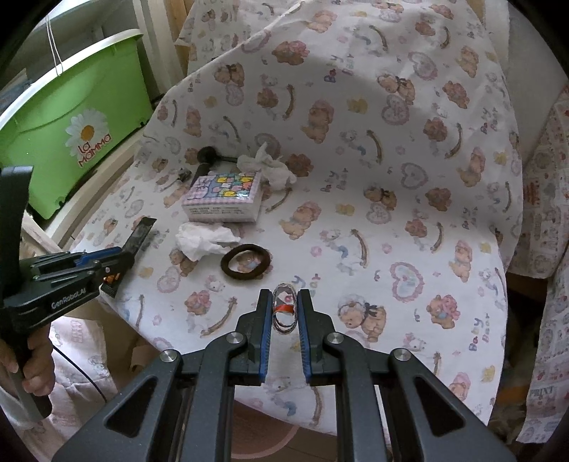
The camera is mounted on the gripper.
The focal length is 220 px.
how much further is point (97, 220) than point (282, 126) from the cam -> approx. 2 inches
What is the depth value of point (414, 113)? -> approx. 6 inches
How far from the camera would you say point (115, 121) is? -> approx. 13 inches
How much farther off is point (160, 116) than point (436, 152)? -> approx. 3 inches
